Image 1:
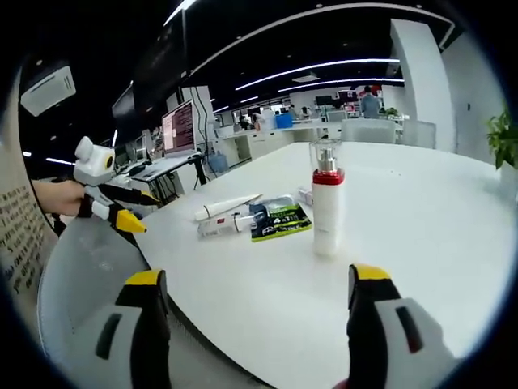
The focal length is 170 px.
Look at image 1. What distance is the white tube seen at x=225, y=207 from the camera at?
roughly 42.7cm
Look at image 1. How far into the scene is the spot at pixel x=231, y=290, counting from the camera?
roughly 20.9cm
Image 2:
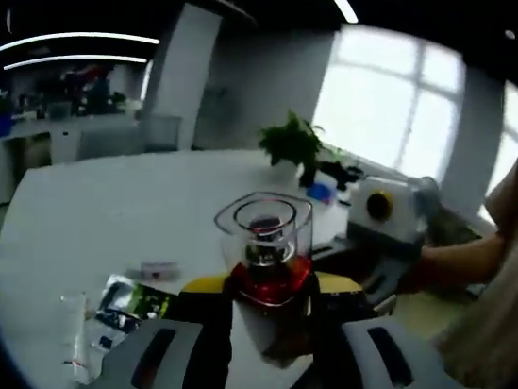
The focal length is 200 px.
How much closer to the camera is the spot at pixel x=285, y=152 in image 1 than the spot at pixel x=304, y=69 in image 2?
120.4cm
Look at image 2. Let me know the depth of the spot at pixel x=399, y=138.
roughly 171.5cm
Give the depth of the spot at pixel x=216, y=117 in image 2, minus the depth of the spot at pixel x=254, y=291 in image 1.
291.7cm
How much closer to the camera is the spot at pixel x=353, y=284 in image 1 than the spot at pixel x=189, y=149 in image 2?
287.2cm
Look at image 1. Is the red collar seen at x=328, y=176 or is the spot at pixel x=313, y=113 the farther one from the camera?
the spot at pixel x=313, y=113
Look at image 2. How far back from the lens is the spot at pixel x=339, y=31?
roughly 175.9cm
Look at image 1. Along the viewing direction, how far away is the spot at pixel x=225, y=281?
roughly 22.6cm
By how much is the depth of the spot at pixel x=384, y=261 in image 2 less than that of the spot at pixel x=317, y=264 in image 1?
8.2cm
